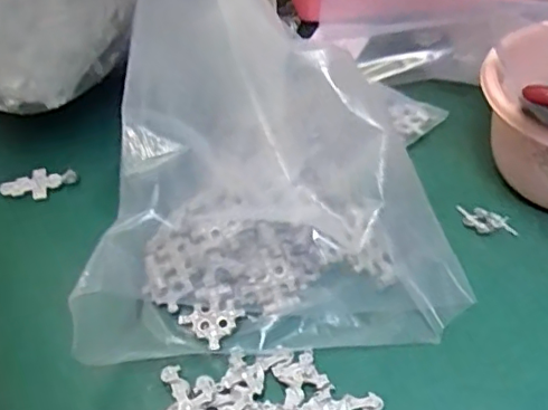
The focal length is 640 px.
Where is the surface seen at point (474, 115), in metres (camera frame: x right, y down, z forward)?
(0.175, -0.077, 0.570)

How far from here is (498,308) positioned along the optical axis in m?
0.422

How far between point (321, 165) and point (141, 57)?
140 mm

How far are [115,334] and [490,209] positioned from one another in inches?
11.25

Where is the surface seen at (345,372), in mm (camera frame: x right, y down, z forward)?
(44, 103, 388)

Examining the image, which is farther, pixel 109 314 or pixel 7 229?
pixel 7 229

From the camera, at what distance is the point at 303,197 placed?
0.431 metres

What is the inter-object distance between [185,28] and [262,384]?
10.12 inches

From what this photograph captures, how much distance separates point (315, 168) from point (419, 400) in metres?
0.159

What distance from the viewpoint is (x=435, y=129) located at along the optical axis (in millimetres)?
547

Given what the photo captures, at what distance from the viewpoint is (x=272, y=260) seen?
432 millimetres

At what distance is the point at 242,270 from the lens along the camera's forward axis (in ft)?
1.377

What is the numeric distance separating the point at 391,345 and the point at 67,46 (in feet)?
1.062

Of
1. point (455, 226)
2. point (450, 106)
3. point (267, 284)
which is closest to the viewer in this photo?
point (267, 284)

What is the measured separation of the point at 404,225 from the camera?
42.2 cm

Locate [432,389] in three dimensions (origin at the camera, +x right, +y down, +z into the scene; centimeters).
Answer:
(9.7, 11.3, 38.3)

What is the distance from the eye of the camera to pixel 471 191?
1.623ft

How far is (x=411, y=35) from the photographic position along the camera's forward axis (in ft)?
1.971

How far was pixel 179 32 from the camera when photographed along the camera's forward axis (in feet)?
1.540

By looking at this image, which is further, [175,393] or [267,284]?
[267,284]

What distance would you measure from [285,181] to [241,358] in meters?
0.124

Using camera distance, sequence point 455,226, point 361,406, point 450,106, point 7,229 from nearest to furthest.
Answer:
point 361,406 → point 455,226 → point 7,229 → point 450,106

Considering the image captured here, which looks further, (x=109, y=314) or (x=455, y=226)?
(x=455, y=226)
